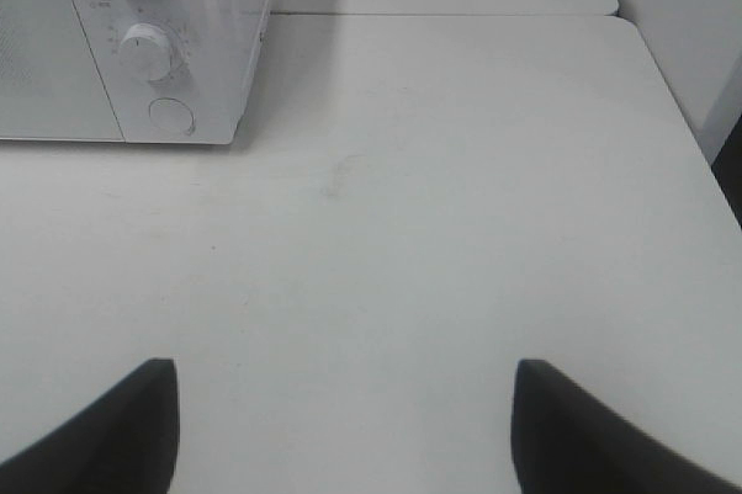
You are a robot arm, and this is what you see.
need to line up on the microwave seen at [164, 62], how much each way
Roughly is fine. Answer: The lateral and vertical move bringing the gripper in line with the microwave seen at [164, 62] is 5 inches left and 1 inch up.
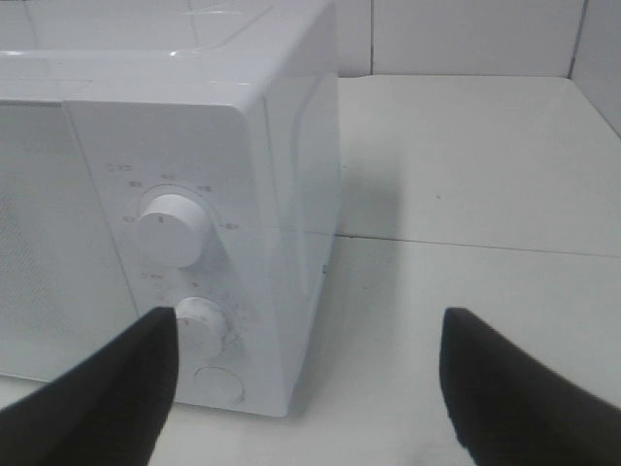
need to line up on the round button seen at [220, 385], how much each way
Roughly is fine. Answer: The lateral and vertical move bringing the gripper in line with the round button seen at [220, 385] is 2 inches left and 6 inches down.
